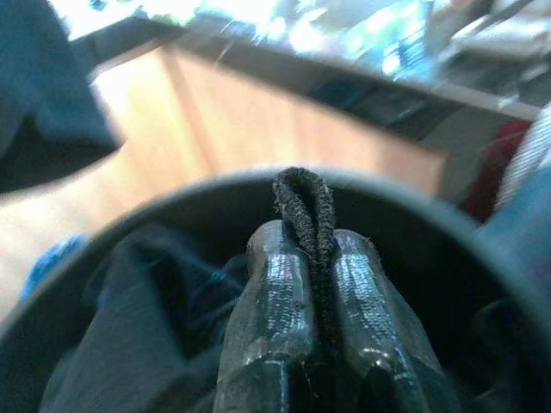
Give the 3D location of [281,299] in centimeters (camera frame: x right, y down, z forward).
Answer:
(0.0, 1.7, 6.3)

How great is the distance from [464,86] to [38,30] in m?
0.433

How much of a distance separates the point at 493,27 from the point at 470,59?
0.045m

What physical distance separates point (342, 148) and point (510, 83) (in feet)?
1.060

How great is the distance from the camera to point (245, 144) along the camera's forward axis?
1.047 m

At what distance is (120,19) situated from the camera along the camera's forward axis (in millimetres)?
1074

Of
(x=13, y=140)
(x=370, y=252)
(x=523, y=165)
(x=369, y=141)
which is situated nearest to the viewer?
(x=370, y=252)

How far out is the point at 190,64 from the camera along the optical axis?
1072 millimetres

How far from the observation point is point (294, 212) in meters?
0.085

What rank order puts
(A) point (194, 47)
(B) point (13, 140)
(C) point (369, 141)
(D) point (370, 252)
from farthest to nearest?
1. (A) point (194, 47)
2. (C) point (369, 141)
3. (B) point (13, 140)
4. (D) point (370, 252)

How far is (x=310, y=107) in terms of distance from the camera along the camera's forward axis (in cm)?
70.8

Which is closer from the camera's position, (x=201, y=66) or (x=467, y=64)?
(x=467, y=64)

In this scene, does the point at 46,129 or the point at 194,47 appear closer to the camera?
the point at 46,129

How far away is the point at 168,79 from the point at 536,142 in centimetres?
116.4

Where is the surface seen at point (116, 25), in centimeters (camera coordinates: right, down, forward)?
(-50.3, -55.7, 107.6)

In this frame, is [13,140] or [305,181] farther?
[13,140]

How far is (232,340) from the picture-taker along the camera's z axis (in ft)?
0.204

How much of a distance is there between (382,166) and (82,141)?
502 mm

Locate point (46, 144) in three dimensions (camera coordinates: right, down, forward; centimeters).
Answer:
(-14.7, -3.9, 21.9)

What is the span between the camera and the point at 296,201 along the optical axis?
0.087 m

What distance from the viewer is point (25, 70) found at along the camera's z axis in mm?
205

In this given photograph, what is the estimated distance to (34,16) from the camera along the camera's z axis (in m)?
0.215

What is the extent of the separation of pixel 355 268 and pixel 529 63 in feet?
1.557
